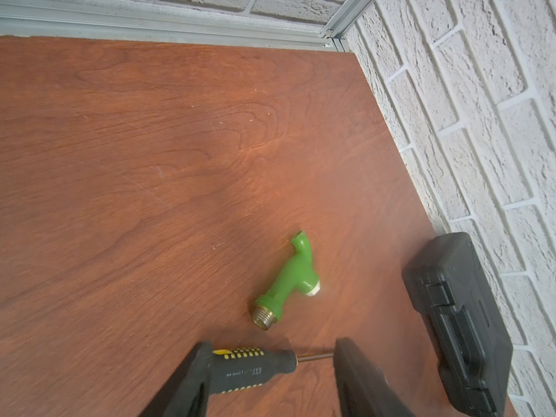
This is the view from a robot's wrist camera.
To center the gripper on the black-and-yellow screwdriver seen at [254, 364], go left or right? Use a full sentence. The lateral correction needed for the black-and-yellow screwdriver seen at [254, 364] is to the left.
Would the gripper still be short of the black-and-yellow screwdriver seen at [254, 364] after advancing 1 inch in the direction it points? Yes.
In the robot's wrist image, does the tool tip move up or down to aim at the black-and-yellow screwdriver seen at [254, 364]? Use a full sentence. From the wrist cam's viewpoint, getting the tool on the black-and-yellow screwdriver seen at [254, 364] means going down.
